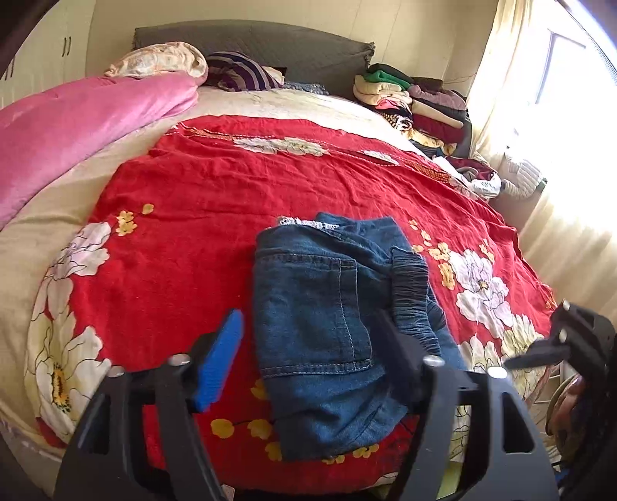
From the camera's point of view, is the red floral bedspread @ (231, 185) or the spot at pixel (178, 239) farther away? the red floral bedspread @ (231, 185)
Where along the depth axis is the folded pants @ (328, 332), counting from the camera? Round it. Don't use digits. sixteen centimetres
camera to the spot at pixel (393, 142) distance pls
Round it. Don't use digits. eighty-one centimetres
